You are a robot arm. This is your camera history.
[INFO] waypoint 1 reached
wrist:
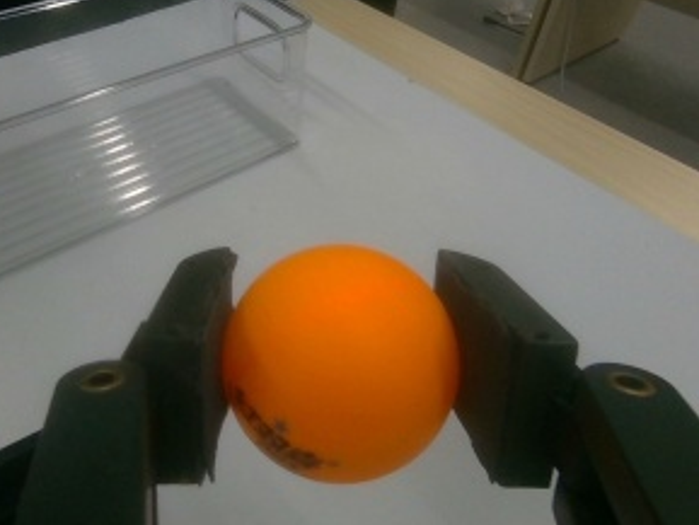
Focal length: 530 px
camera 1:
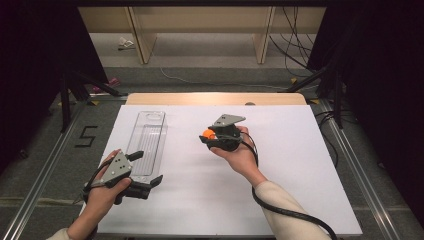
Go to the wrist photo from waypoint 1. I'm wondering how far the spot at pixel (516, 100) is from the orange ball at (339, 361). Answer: 37.7 centimeters
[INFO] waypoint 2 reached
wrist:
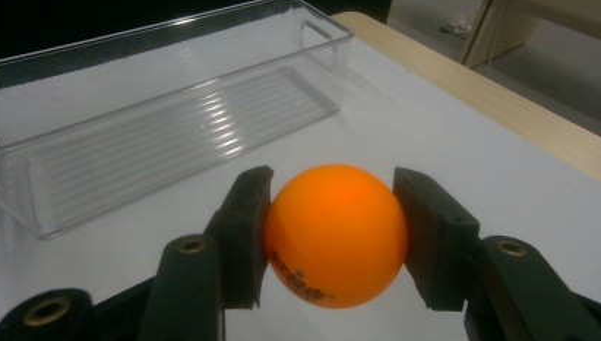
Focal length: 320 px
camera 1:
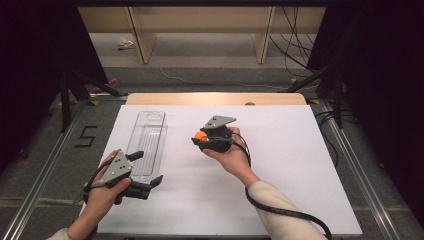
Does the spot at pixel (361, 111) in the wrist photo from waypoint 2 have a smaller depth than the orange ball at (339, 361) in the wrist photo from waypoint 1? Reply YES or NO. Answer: NO
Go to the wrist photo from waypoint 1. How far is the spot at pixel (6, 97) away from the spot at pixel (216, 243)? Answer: 14.6 centimeters
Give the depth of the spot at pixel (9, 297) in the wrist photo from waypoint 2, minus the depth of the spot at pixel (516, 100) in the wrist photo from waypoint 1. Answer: -22.3 centimeters
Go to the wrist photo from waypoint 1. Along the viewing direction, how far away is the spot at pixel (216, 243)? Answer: 25.2 centimeters
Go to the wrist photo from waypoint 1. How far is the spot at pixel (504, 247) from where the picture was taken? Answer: 27.2 centimeters
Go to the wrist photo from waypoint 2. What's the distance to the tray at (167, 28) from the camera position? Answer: 25.6 centimeters
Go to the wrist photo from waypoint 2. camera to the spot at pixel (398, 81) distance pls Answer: 33.5 centimeters
